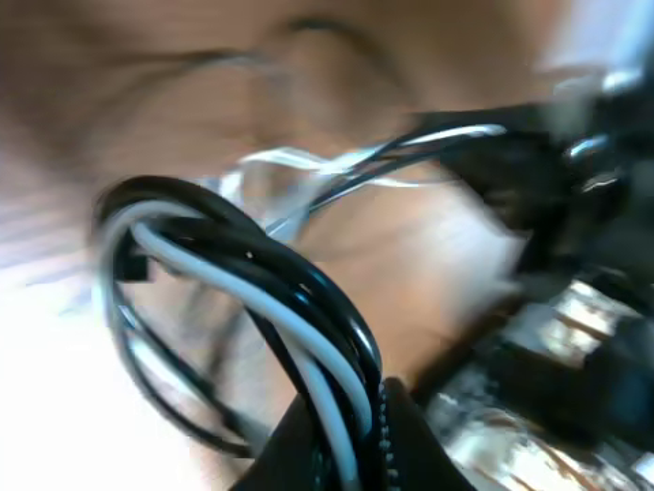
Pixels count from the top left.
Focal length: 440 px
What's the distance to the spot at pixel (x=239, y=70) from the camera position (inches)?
Roughly 9.6 inches from the viewpoint.
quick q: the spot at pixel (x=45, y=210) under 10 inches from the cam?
Yes
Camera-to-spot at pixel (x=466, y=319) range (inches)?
Roughly 17.8 inches from the viewpoint.
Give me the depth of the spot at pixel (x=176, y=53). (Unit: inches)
That's 8.7 inches.
